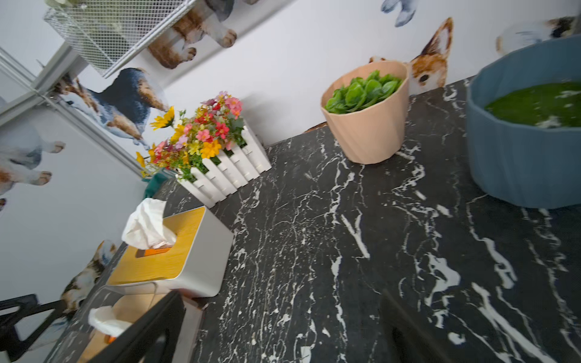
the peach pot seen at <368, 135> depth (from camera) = 329 mm
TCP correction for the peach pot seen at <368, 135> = 136 mm right, 7 mm up
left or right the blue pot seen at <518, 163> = right
